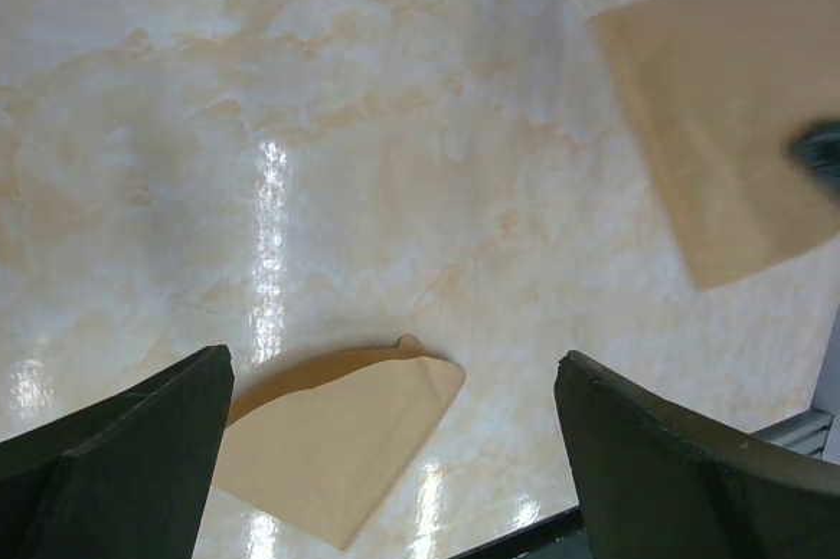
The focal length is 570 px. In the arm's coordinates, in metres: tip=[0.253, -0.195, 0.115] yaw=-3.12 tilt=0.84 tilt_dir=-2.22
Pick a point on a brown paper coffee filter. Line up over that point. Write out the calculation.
Brown paper coffee filter: at (726, 65)
Going straight down, the gripper lands at: (251, 290)
Gap right in the picture ≈ 0.129 m
Gap up in the picture ≈ 0.082 m
Picture right, in the arm's axes = (cos(yaw), sin(yaw)) = (cos(-3.12), sin(-3.12)) = (-1.000, -0.022)
Picture up, in the arm's axes = (-sin(yaw), cos(yaw)) = (0.022, -1.000)
Move = gap right × picture right + gap up × picture up = 0.129 × (-1.000, -0.022) + 0.082 × (0.022, -1.000) = (-0.127, -0.085) m
New position = tip + move = (0.253, -0.195) + (-0.127, -0.085) = (0.126, -0.280) m
Length of the move = √((-0.127)² + (-0.085)²) = 0.153 m
Lined up before the move (within 0.02 m)? 0.153 ≥ 0.02, so no
